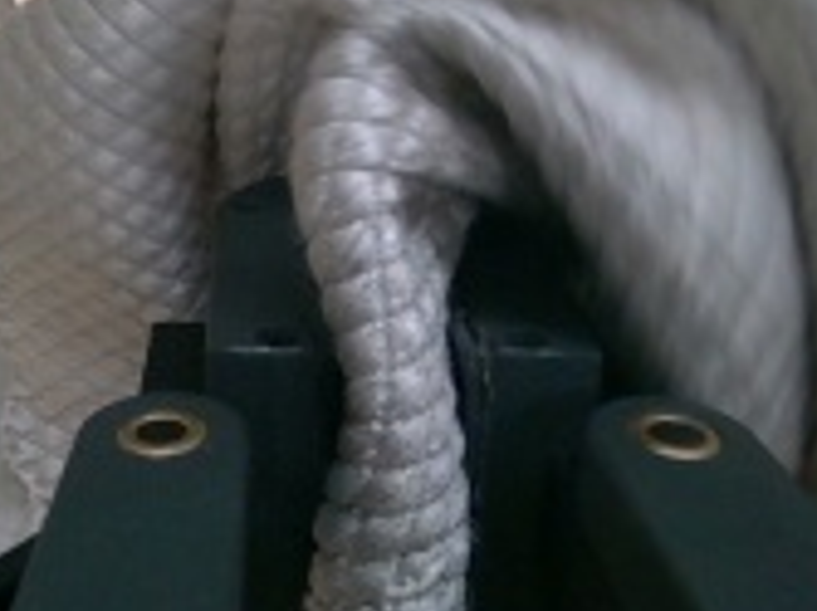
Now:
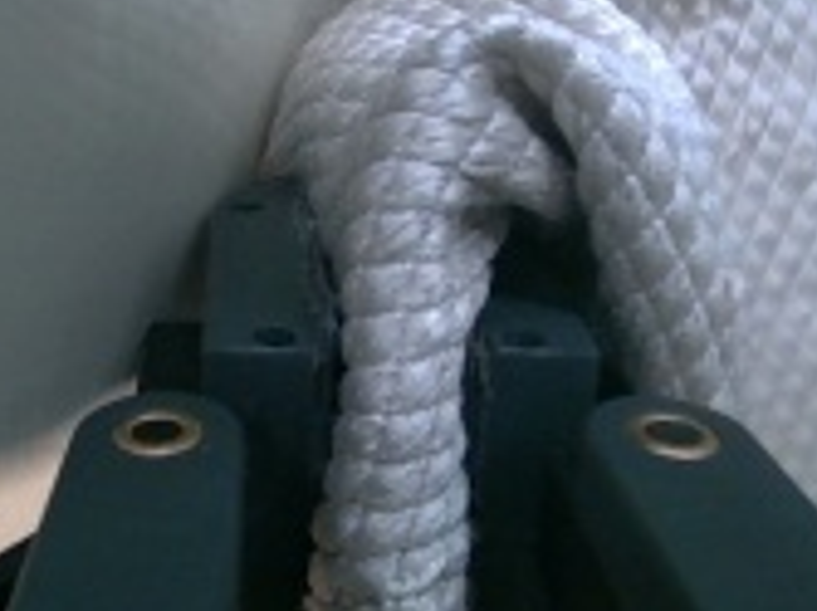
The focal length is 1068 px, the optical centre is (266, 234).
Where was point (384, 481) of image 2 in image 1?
moved
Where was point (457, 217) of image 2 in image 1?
moved
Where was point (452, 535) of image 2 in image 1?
moved
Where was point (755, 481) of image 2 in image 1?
on the gripper
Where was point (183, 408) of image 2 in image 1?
on the gripper
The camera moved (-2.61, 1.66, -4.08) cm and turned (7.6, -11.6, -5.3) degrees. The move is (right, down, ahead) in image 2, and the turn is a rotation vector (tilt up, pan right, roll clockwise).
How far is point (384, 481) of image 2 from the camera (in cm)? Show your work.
Same point in image 1: it moved, so can't triangulate
Depth: about 8.0 cm
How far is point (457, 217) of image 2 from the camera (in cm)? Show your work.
Same point in image 1: it moved, so can't triangulate
Depth: about 8.8 cm
